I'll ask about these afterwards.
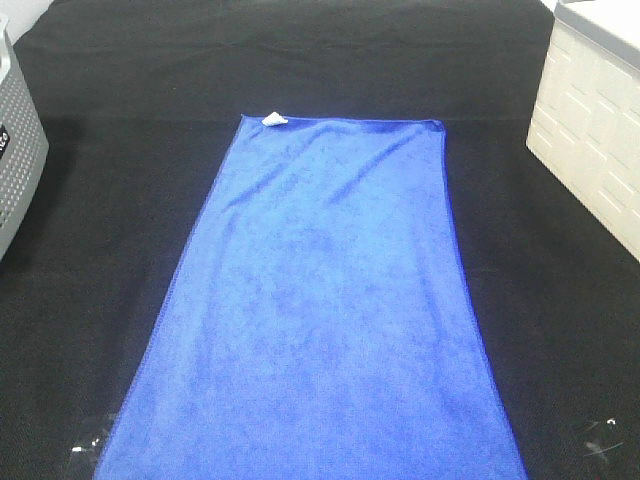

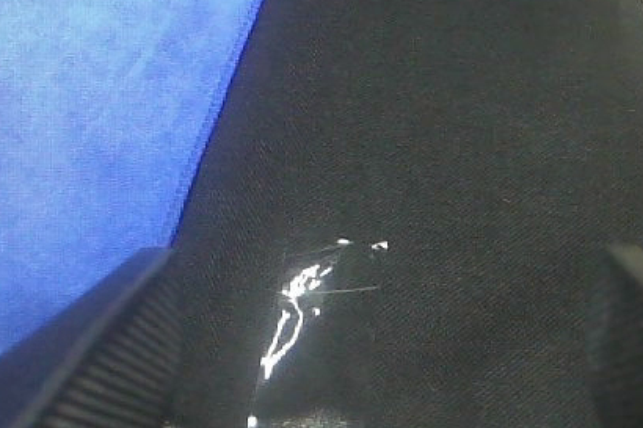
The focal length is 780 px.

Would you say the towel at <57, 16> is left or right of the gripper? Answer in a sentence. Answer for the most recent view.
That's left.

